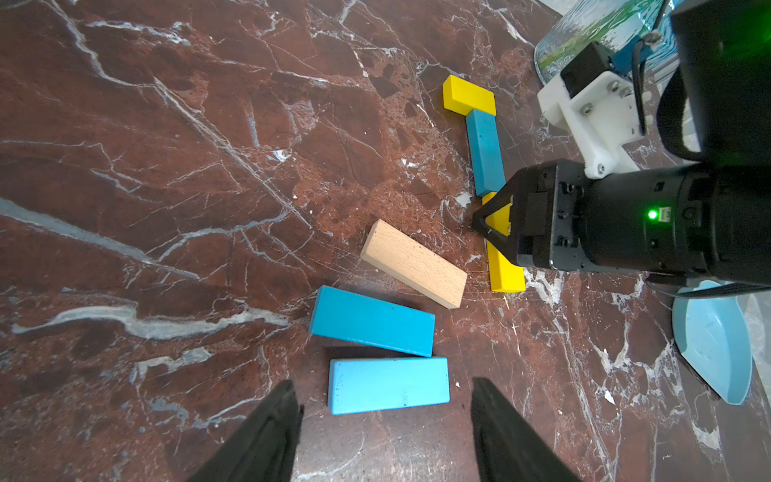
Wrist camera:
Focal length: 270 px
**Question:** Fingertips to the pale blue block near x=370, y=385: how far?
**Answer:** 91 mm

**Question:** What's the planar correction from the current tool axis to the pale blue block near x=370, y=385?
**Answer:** 8 mm to the left, then 72 mm down

